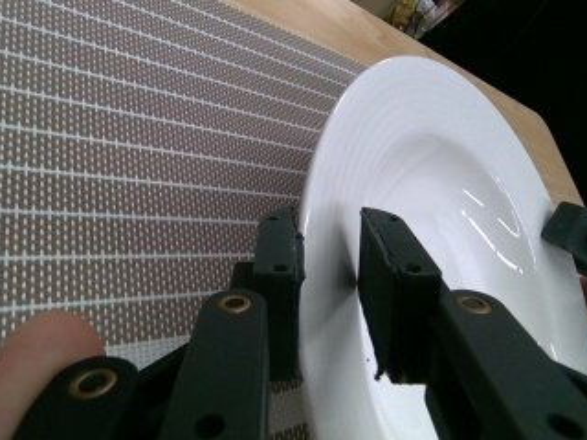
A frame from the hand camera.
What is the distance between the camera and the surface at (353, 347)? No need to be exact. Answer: approx. 9 centimetres
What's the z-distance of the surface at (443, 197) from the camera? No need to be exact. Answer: approx. 19 centimetres
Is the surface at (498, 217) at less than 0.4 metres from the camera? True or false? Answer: true
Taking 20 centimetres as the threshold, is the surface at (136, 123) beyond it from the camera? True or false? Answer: false
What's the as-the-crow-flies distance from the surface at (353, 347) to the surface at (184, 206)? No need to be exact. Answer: approx. 7 centimetres
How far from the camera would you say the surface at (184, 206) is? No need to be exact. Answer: approx. 14 centimetres
